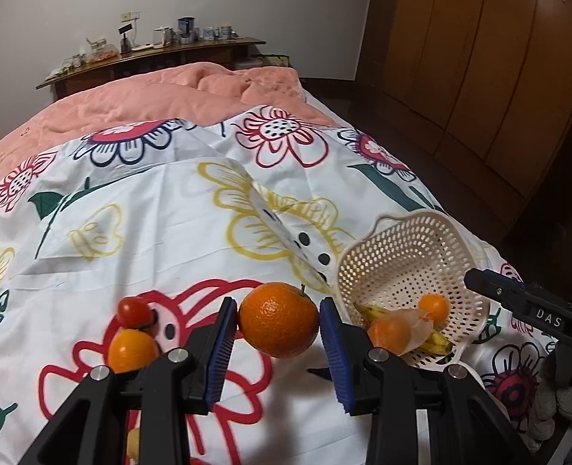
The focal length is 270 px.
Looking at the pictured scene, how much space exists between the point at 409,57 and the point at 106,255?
87.56 inches

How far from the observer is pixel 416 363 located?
238 millimetres

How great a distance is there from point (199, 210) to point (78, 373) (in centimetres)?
17.9

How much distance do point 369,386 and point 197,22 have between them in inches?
111.48

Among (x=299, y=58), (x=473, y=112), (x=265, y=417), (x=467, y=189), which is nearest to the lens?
(x=265, y=417)

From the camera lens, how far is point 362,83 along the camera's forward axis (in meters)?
2.870

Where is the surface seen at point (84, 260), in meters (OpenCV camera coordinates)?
(-0.183, 0.024, 0.193)

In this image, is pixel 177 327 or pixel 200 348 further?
pixel 177 327

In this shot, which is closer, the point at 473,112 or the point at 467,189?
the point at 473,112

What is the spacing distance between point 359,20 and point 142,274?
3537 millimetres

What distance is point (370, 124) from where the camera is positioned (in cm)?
230.0

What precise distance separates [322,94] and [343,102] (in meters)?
0.319

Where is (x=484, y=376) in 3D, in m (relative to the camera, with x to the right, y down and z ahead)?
(0.250, 0.177, 0.230)

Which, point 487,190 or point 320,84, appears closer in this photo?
point 487,190

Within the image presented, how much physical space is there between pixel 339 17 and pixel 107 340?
134.57 inches

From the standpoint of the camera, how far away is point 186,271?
200 millimetres

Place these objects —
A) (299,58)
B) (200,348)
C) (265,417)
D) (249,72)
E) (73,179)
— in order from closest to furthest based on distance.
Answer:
(200,348) < (265,417) < (73,179) < (249,72) < (299,58)

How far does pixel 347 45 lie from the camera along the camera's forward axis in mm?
2625

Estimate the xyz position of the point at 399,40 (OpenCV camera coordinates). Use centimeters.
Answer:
(90.7, -151.4, 157.8)

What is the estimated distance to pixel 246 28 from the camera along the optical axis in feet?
6.881

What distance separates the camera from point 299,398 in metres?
0.137

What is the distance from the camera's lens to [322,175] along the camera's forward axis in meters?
0.425

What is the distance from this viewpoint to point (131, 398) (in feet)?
0.195
